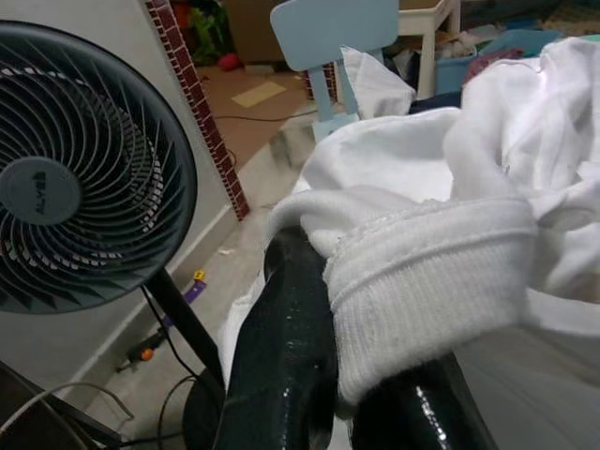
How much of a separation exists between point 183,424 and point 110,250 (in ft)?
2.10

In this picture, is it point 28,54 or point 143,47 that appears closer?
point 28,54

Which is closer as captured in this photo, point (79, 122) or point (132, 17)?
point (79, 122)

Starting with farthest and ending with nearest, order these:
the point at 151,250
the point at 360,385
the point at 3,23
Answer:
1. the point at 151,250
2. the point at 3,23
3. the point at 360,385

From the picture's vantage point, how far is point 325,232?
0.08m

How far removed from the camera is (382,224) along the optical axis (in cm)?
6.3

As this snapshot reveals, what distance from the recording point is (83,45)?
0.30 m

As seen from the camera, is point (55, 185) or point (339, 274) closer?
point (339, 274)

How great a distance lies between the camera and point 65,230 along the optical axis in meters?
0.36

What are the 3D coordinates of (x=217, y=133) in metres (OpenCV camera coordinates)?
(-0.276, -0.289, 1.202)

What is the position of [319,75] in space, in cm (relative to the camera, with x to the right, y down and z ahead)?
(4.4, -45.7, 116.0)

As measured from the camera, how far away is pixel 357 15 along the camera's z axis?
1062 millimetres

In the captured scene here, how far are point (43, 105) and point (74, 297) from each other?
0.18 m

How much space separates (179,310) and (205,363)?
15.4 centimetres

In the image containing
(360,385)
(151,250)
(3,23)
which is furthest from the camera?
(151,250)

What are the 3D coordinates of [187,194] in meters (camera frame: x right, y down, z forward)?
(-0.116, -0.031, 0.377)

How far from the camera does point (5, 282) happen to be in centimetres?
36.0

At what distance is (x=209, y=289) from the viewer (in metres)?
1.19

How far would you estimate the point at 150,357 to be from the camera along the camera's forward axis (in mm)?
1046

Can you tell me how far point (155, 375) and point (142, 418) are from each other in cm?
11.0

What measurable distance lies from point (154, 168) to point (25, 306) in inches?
7.13

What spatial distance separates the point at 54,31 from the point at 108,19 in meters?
0.70

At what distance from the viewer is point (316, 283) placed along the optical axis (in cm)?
6.5
